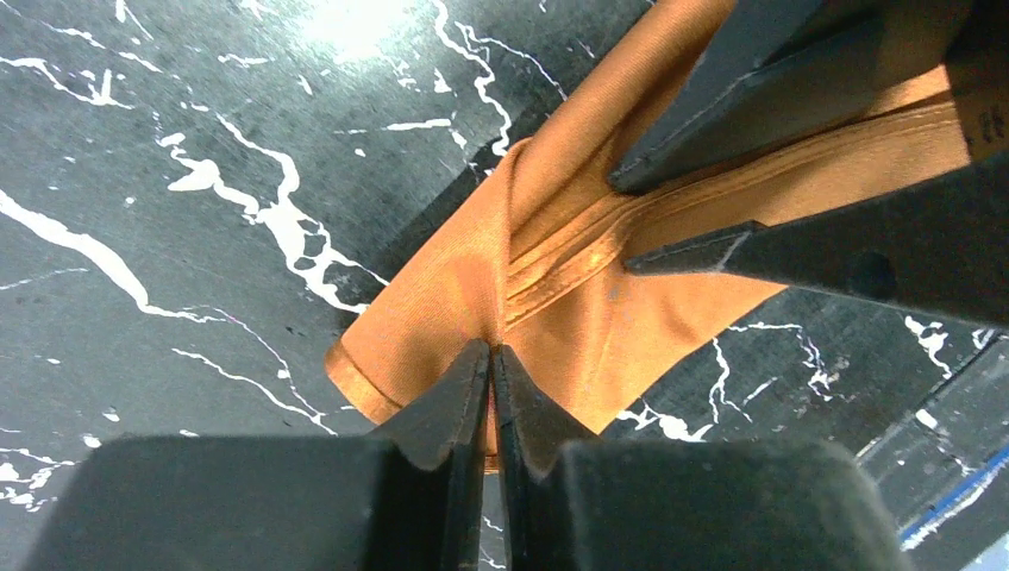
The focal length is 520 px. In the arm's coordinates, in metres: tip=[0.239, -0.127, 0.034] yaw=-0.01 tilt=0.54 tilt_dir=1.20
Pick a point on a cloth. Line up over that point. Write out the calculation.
Cloth: at (513, 280)
Where the gripper would land: (473, 319)
Offset right in the picture ≈ 0.011 m
Offset up in the picture ≈ 0.017 m
Picture right, in the arm's axes = (cos(yaw), sin(yaw)) = (cos(-0.01), sin(-0.01)) = (1.000, -0.010)
Picture up, in the arm's axes = (-sin(yaw), cos(yaw)) = (0.010, 1.000)
Move = offset right × picture right + offset up × picture up = 0.011 × (1.000, -0.010) + 0.017 × (0.010, 1.000) = (0.011, 0.017) m
Goal = tip + move = (0.239, -0.127) + (0.011, 0.017) = (0.250, -0.110) m
Distance to move = √(0.011² + 0.017²) = 0.02025 m
Lined up already (within 0.02 m)? 0.02025 ≥ 0.02, so no
